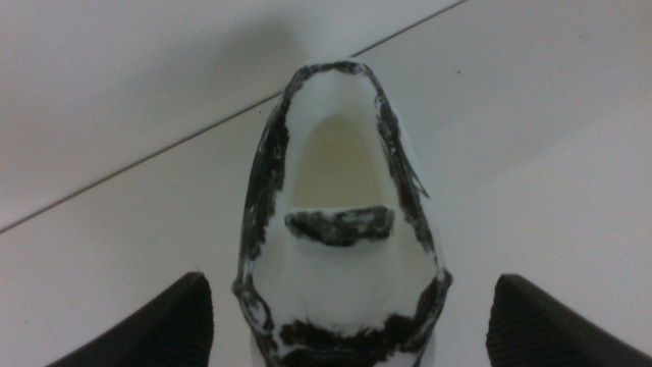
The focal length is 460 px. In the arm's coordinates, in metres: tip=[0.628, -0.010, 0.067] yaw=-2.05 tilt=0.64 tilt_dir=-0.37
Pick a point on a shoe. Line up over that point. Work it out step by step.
Shoe: at (341, 220)
Going straight down, the gripper lands at: (351, 304)
Error right in the image: about -0.001 m
Error up in the image: about 0.017 m
Image right, in the arm's axes = (cos(yaw), sin(yaw)) = (cos(-2.05), sin(-2.05)) = (-0.461, -0.887)
Image up, in the arm's axes = (-sin(yaw), cos(yaw)) = (0.887, -0.461)
Move = error right * image right + error up * image up = -0.001 * (-0.461, -0.887) + 0.017 * (0.887, -0.461) = (0.016, -0.007) m
Target = tip + move = (0.628, -0.010) + (0.016, -0.007) = (0.644, -0.017) m
Distance to move = sqrt(0.016^2 + (-0.007)^2) = 0.017 m
Lined up before the move (within 0.02 m)? 0.017 < 0.02, so yes
